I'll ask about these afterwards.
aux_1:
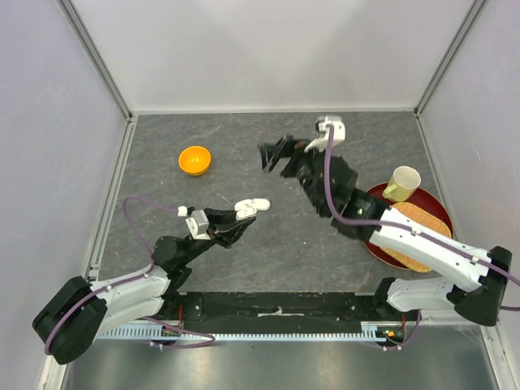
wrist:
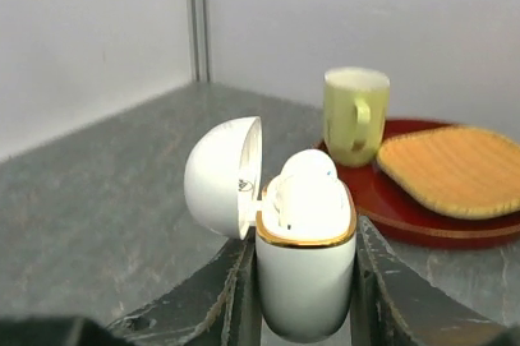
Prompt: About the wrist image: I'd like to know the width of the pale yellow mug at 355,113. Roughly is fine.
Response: Around 0.08 m

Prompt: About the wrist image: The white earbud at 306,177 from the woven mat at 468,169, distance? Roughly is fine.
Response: Around 0.58 m

